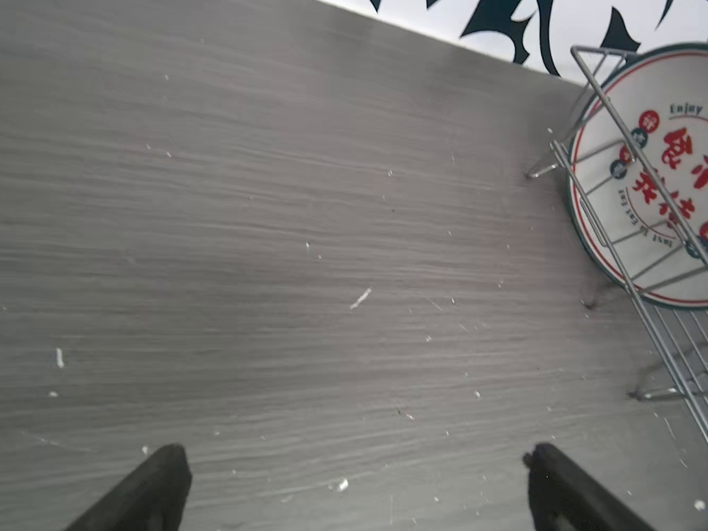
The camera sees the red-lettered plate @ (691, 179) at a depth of 28.5 cm.
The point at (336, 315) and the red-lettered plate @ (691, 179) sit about 30.0 cm from each other.
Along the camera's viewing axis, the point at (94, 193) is 23.8 cm out.
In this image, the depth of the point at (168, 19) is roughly 32.0 cm.
